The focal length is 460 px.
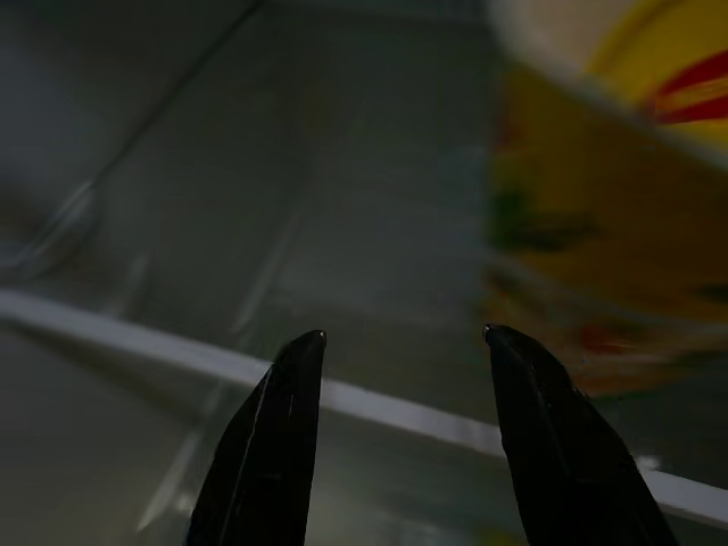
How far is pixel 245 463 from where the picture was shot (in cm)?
7.1

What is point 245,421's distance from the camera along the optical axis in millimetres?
77

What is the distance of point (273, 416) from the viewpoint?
0.254 feet

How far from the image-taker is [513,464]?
8.5cm
